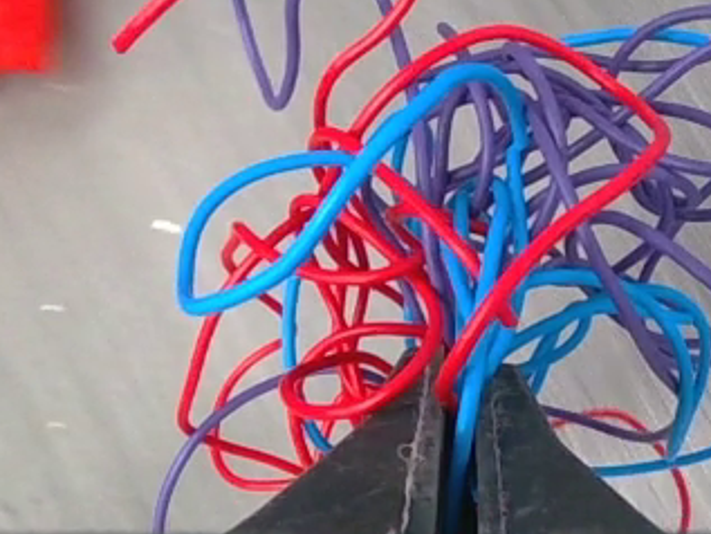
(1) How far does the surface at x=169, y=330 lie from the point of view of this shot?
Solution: Depth: 41.9 centimetres.
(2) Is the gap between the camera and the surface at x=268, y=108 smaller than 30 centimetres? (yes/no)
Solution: No.
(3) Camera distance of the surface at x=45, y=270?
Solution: Somewhere near 43.7 centimetres.
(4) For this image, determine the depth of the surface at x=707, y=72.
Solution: That's 35.5 centimetres.
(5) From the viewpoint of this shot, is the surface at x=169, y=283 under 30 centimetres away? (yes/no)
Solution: No.
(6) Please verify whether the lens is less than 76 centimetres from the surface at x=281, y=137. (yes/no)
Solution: Yes.
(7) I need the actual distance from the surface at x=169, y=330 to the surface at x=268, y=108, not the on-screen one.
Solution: Around 10.1 centimetres, point to point.
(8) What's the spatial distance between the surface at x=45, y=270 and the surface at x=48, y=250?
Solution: Close to 0.9 centimetres.
